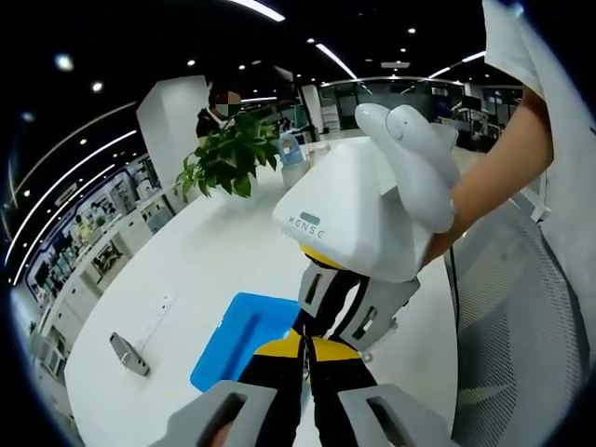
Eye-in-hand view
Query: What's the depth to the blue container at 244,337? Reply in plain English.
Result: The range from the camera to the blue container at 244,337 is 27.8 centimeters.
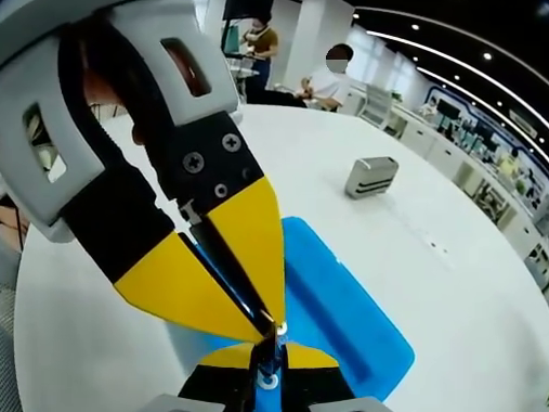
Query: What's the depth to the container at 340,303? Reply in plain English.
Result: The range from the camera to the container at 340,303 is 18.7 centimeters.
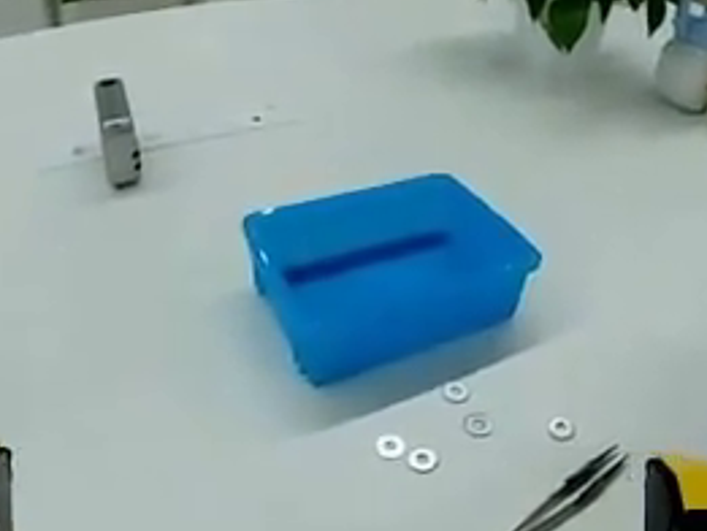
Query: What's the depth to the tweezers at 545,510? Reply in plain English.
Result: The range from the camera to the tweezers at 545,510 is 28.0 centimeters.
